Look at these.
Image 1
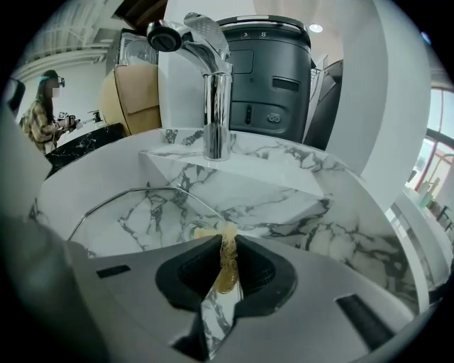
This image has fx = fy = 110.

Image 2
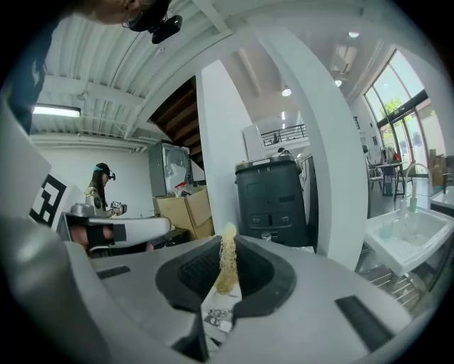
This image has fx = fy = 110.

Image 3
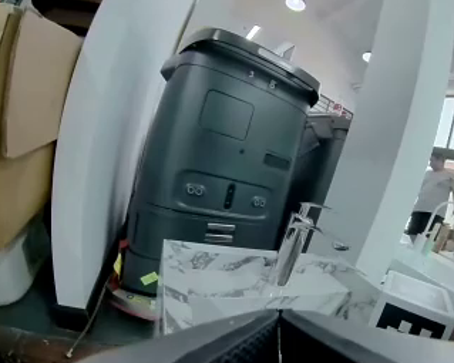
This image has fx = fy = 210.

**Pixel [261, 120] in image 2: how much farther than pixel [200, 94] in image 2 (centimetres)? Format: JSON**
{"answer_cm": 369.9}

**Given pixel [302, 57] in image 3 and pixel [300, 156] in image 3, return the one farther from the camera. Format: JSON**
{"answer": "pixel [302, 57] in image 3"}

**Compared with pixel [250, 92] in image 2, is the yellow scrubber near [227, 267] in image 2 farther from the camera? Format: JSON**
{"answer": false}

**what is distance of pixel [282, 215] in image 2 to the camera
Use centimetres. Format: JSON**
{"answer_cm": 76.2}

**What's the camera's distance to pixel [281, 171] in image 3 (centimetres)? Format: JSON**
{"answer_cm": 77.3}

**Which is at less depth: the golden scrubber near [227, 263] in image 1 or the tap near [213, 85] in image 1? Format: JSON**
{"answer": "golden scrubber"}

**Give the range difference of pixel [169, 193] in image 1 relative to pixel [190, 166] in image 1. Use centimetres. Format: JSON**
{"answer_cm": 7.3}

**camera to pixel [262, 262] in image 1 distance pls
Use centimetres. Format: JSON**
{"answer_cm": 6.4}

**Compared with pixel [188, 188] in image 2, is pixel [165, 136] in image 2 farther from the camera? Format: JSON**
{"answer": true}

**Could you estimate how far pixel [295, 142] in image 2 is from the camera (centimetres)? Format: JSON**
{"answer_cm": 489.0}

